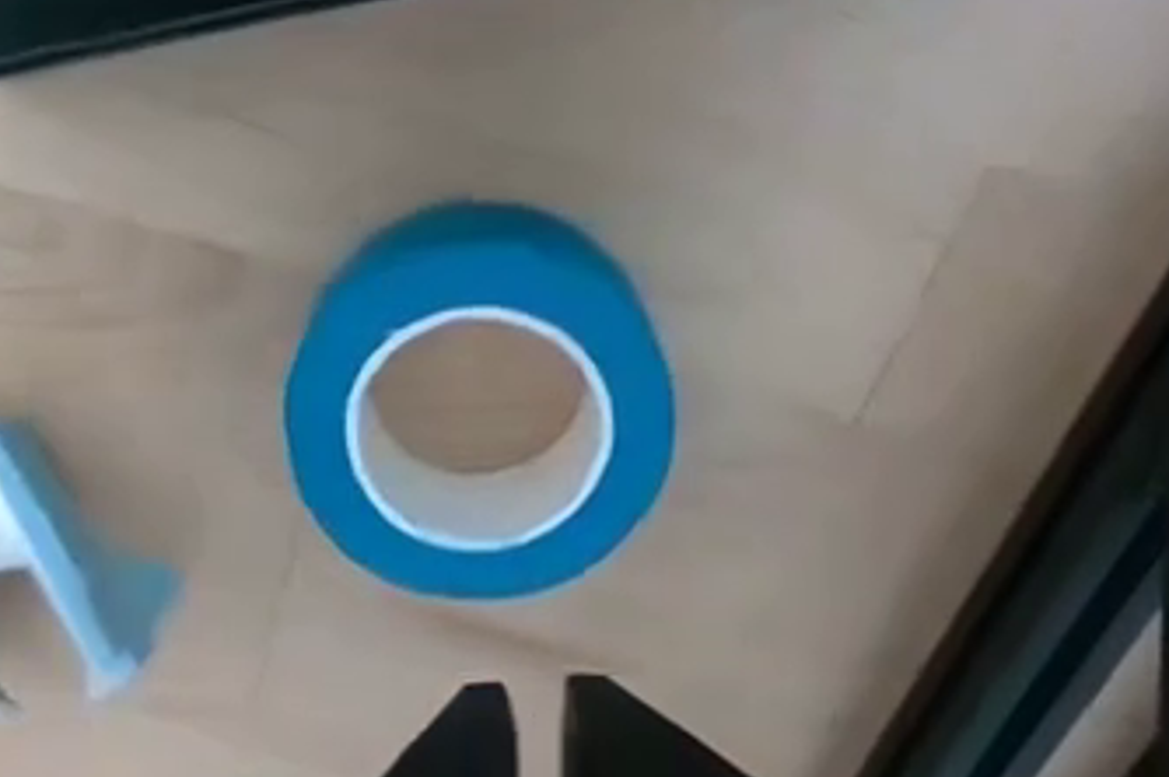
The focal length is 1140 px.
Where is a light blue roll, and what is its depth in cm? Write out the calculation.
Position in the image: (474, 537)
Opposite edges: (479, 204), (479, 596)
Size in the image = 596 - 204 = 392 px
Actual size ~ 6.4 cm
Distance from the camera = focal length * actual size / size in the image = 1140 * 6.4 / 392 = 18.6 cm
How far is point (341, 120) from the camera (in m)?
0.180
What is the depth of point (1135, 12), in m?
0.163
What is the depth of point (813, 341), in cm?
19.4
